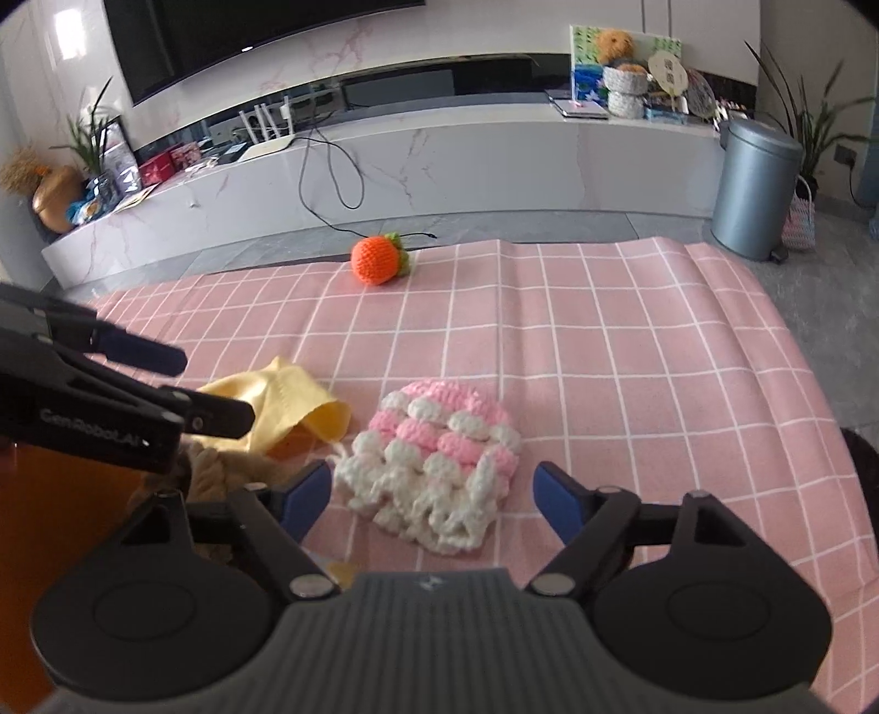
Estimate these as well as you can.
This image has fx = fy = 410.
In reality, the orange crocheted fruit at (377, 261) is 44 mm wide.
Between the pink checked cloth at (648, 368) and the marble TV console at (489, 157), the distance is 1061 mm.
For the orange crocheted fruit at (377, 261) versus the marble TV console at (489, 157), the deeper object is the marble TV console.
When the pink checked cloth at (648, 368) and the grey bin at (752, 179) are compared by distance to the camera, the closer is the pink checked cloth.
